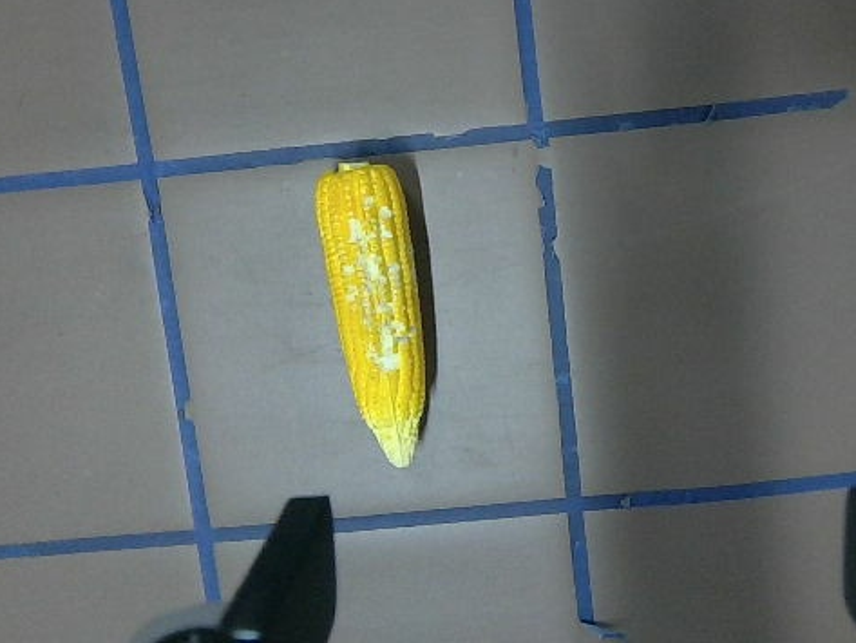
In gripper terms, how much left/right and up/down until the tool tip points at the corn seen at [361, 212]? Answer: left: 101 mm, up: 22 mm
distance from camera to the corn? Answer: 463 mm
